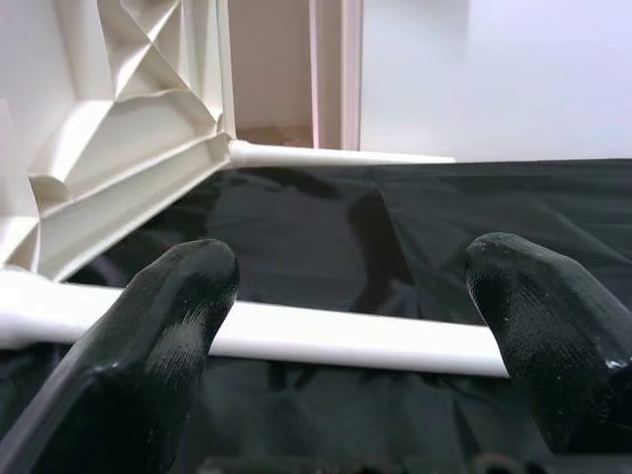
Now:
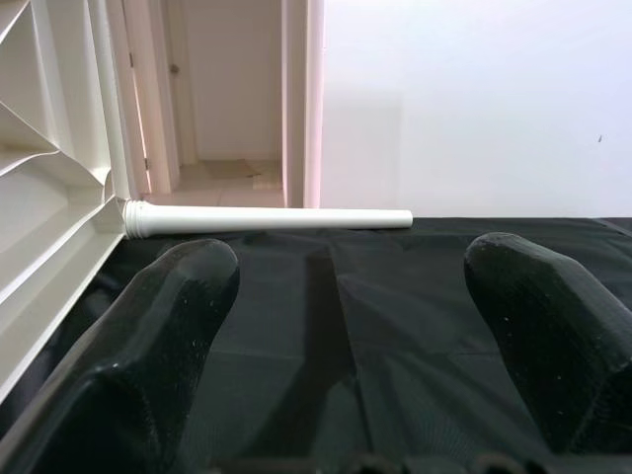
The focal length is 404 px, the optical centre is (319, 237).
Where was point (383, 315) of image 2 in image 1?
[436, 241]
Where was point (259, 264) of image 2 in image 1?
[314, 202]
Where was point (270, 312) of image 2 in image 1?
[329, 241]
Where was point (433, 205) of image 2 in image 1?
[479, 147]
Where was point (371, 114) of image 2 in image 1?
[414, 55]
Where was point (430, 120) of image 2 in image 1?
[475, 58]
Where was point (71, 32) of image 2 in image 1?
out of view
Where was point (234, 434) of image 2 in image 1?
hidden
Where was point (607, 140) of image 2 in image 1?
out of view
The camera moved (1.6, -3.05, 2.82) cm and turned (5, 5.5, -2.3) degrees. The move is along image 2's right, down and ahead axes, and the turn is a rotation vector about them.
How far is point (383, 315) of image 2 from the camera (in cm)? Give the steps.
In image 1: (436, 241)
Lens distortion: small
Without the rotation = (436, 241) rotated by (-5, -5.5, 2.3) degrees = (395, 280)
Parallax in y = 280 - 315 = -35 px
Pixels from centre = 280 - 237 = 43 px
Depth = (focal length * move down - pixels from centre * move ahead) / parallax = (404 * (-3.05) - 43 * 2.82) / (-35) = (-1232.2 - 121.26) / (-35) = -1353.46 / (-35) = 38.7 cm
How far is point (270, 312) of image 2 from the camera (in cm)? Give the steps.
In image 1: (329, 241)
Lens distortion: small
Without the rotation = (329, 241) rotated by (-5, -5.5, 2.3) degrees = (289, 276)
Parallax in y = 276 - 312 = -36 px
Pixels from centre = 276 - 237 = 39 px
Depth = (focal length * move down - pixels from centre * move ahead) / parallax = (404 * (-3.05) - 39 * 2.82) / (-36) = (-1232.2 - 109.98) / (-36) = -1342.18 / (-36) = 37.3 cm
